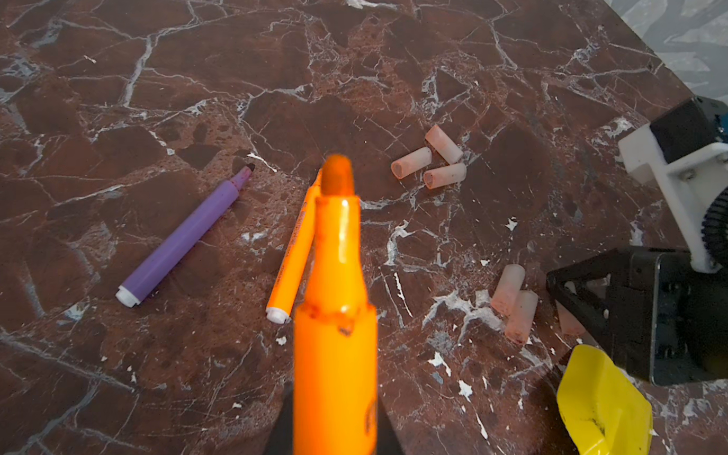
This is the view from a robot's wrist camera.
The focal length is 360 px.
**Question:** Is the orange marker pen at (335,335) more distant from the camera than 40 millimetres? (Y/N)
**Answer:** Y

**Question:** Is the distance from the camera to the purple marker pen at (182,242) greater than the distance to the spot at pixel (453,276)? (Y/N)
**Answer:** N

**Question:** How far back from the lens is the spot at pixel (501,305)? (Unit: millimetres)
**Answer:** approximately 282 millimetres

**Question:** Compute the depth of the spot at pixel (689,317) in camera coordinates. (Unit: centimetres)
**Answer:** approximately 20.4 centimetres

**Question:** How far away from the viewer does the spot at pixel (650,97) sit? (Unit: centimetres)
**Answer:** approximately 48.7 centimetres

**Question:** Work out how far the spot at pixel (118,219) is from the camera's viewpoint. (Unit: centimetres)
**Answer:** approximately 23.1 centimetres

